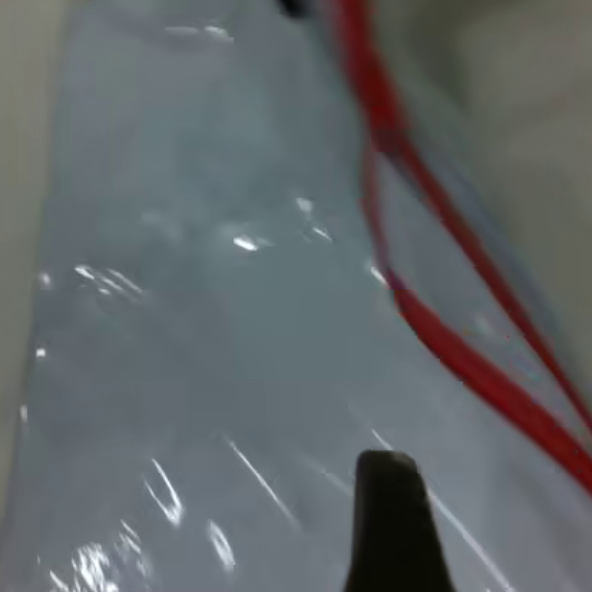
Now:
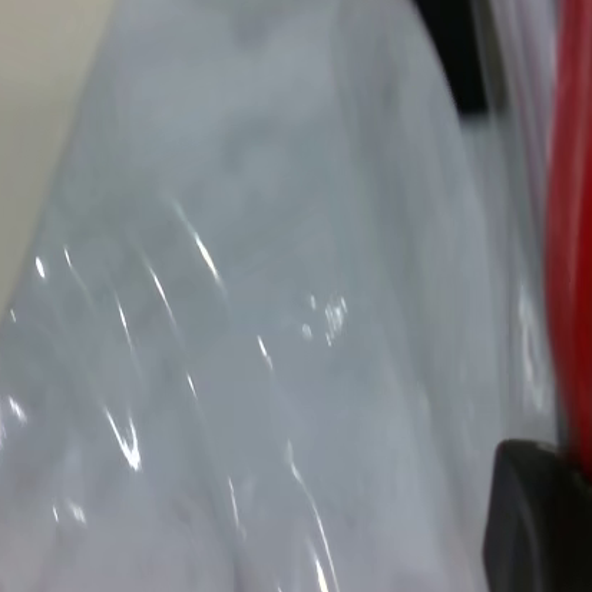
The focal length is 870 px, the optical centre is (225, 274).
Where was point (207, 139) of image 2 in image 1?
[175, 231]
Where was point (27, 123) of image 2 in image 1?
[24, 228]
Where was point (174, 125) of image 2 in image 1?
[147, 221]
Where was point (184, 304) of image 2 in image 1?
[161, 367]
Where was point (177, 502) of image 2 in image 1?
[161, 539]
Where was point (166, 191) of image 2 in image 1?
[143, 275]
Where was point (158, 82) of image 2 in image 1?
[133, 188]
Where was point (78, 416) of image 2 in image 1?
[73, 472]
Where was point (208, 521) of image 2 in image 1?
[189, 552]
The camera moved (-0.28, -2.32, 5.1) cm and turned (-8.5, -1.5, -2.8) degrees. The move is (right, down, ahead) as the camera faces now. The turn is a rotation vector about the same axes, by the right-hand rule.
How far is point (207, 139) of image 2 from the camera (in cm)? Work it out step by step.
In image 1: (175, 231)
Lens distortion: small
With the camera's turn undone = (175, 231) rotated by (8.5, 1.5, 2.8) degrees = (203, 98)
Shift in y = 98 - 139 = -41 px
Pixels from centre = 98 - 274 = -176 px
Depth = (focal length × move down - pixels from centre × move ahead) / shift = (870 × (-2.32) - (-176) × 5.1) / (-41) = (-2018.4 - (-897.6)) / (-41) = -1120.8 / (-41) = 27.3 cm
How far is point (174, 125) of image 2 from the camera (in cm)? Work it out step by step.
In image 1: (147, 221)
Lens distortion: small
With the camera's turn undone = (147, 221) rotated by (8.5, 1.5, 2.8) degrees = (174, 86)
Shift in y = 86 - 125 = -39 px
Pixels from centre = 86 - 274 = -188 px
Depth = (focal length × move down - pixels from centre × move ahead) / shift = (870 × (-2.32) - (-188) × 5.1) / (-39) = (-2018.4 - (-958.8)) / (-39) = -1059.6 / (-39) = 27.2 cm
